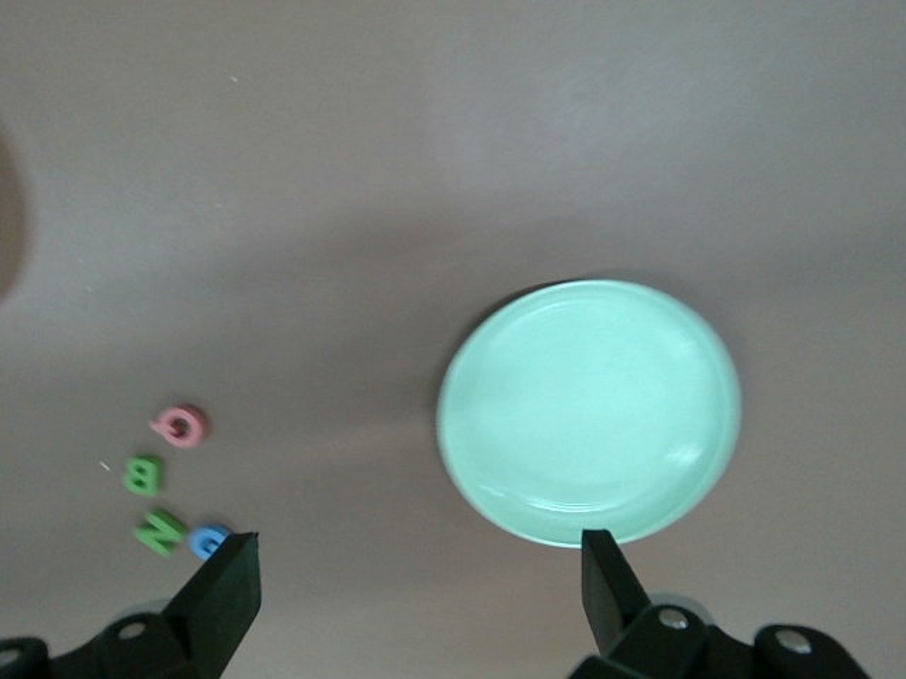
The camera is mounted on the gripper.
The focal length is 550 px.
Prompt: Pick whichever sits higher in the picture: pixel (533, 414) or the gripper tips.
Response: pixel (533, 414)

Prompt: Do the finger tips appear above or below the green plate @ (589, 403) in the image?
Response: below

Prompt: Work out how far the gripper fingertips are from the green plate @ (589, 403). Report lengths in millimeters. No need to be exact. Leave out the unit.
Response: 251

